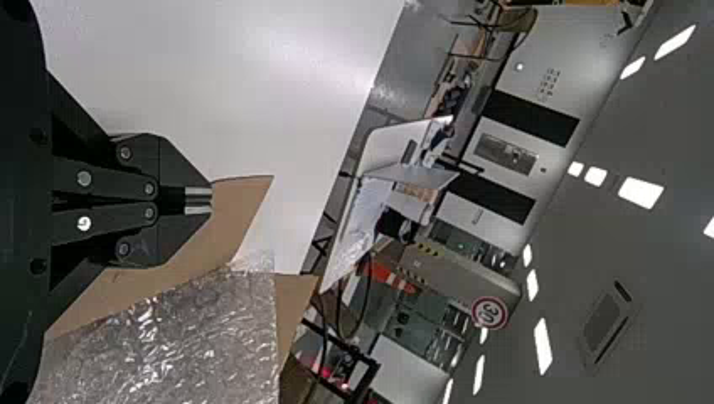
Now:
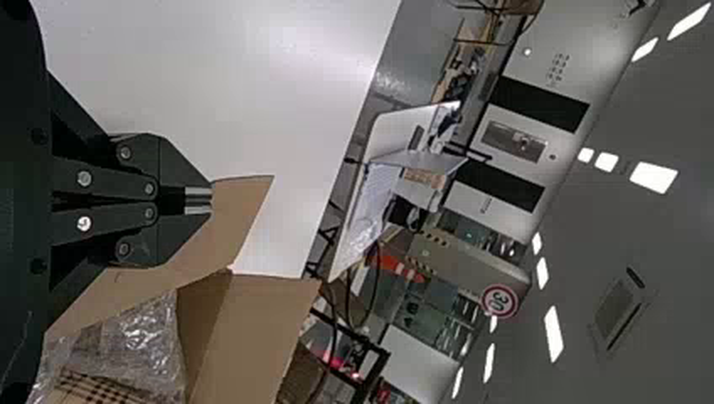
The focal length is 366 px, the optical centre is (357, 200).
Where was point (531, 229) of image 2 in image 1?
[522, 241]
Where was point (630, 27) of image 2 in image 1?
[618, 47]
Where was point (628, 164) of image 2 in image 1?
[617, 178]
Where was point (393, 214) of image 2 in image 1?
[385, 226]
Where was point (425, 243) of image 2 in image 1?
[416, 253]
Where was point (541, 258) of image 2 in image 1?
[531, 270]
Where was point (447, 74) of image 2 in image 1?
[440, 87]
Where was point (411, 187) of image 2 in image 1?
[404, 200]
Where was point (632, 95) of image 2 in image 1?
[620, 111]
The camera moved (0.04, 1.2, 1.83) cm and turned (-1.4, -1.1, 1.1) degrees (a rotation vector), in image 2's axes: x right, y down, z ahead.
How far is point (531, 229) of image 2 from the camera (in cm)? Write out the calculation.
Same point in image 1: (522, 241)
Lens distortion: small
With the camera's turn undone = (522, 241) rotated by (1.4, 1.1, -1.1) degrees = (531, 229)
Shift in x = 531 − 531 = 0 px, too small to triangulate
Depth ≈ 1010.6 cm
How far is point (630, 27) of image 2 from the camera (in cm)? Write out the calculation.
Same point in image 1: (618, 47)
Lens distortion: small
With the camera's turn undone = (618, 47) rotated by (1.4, 1.1, -1.1) degrees = (629, 29)
Shift in y = 29 − 27 = 2 px, too small to triangulate
Depth ≈ 840.6 cm
